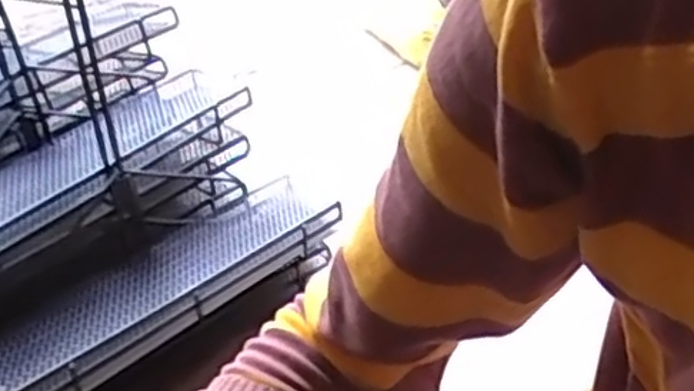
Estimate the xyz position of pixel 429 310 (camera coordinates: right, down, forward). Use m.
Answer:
(0.035, 0.049, 0.357)

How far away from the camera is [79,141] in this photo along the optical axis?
1.46 metres

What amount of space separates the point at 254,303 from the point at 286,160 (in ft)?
1.10

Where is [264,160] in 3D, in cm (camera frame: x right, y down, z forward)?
(-15.6, -6.7, 162.1)

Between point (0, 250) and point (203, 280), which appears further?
point (203, 280)

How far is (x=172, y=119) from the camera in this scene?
1.60m

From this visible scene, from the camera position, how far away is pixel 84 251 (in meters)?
1.39

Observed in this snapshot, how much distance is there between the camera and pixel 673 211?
0.825ft

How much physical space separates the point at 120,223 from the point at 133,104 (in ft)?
0.92

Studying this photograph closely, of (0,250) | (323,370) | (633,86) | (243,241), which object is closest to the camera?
(633,86)

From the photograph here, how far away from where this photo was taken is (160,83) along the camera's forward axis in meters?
1.63

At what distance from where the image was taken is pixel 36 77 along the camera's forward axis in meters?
1.47

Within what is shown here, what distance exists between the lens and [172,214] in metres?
1.49

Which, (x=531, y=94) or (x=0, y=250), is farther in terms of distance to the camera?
(x=0, y=250)

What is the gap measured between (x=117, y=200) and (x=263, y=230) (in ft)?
1.01

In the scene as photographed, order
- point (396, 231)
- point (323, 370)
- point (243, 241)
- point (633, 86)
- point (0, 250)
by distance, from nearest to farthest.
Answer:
1. point (633, 86)
2. point (396, 231)
3. point (323, 370)
4. point (0, 250)
5. point (243, 241)

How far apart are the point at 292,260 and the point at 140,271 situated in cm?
25.0

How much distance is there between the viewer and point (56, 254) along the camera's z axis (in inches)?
52.96

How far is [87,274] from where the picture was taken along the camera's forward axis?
4.586ft

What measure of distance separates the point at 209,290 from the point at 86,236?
0.21 meters

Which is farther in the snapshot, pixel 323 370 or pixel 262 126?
pixel 262 126

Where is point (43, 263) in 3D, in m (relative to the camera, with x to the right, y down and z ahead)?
(-0.463, 0.104, 1.335)

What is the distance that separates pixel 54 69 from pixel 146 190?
29.0 centimetres
